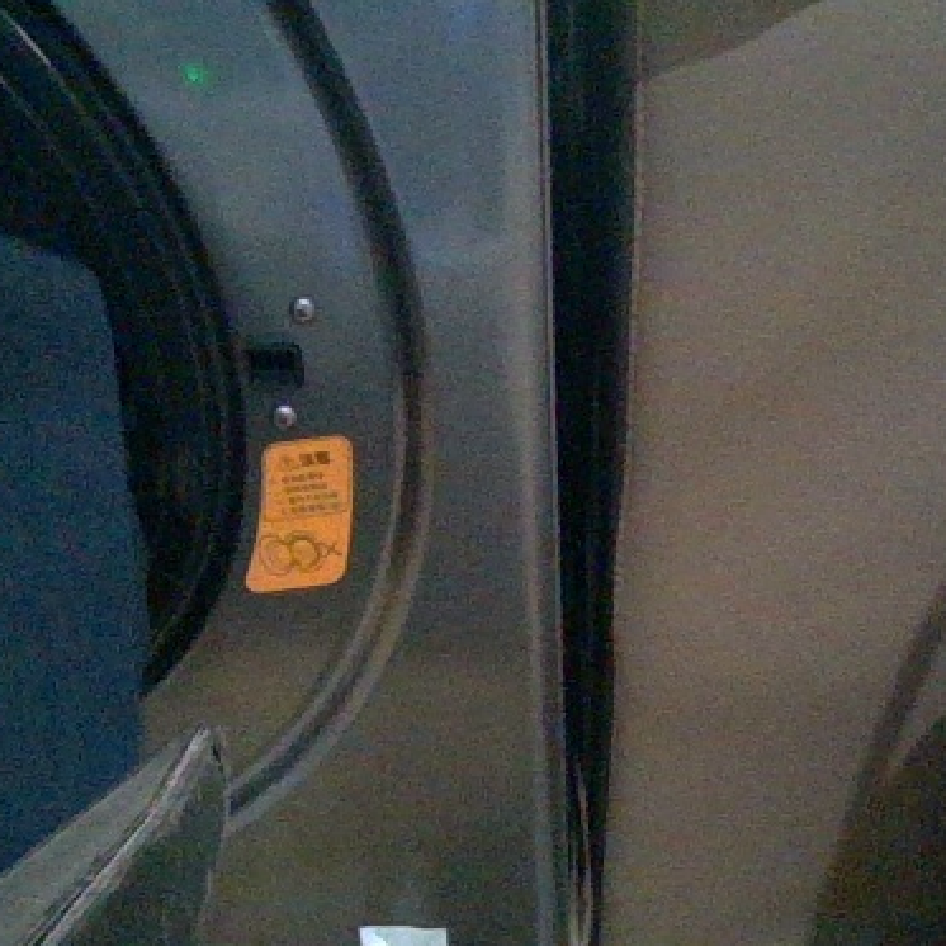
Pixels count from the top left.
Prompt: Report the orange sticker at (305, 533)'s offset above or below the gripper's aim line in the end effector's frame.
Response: 4.6 in down

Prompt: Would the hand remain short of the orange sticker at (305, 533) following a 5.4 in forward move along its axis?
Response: yes

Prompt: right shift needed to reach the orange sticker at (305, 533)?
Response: no

